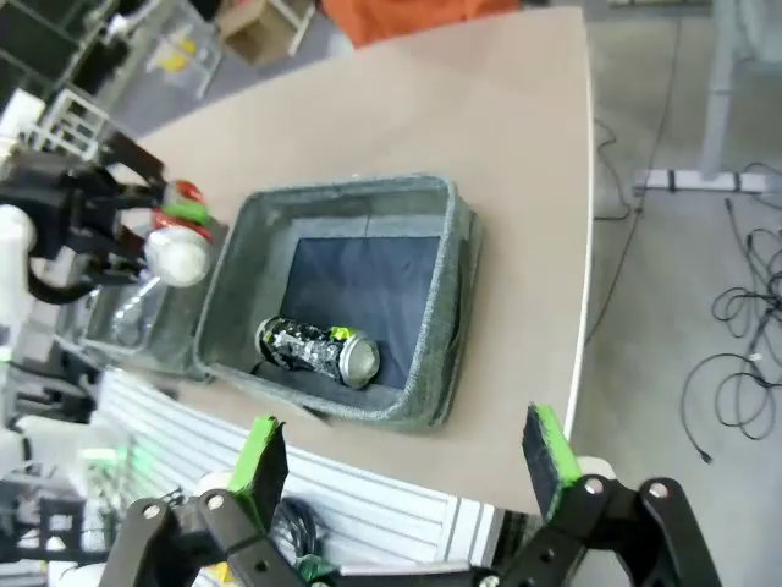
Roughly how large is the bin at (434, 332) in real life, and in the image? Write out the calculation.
True span ≈ 23.0 cm
Opposite edges: (315, 409), (365, 180)
Apparent span = sqrt((365 - 315)^2 + (409 - 180)^2) = 234 px
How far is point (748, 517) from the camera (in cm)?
80.8
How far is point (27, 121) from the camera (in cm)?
326.2
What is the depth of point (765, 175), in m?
1.005
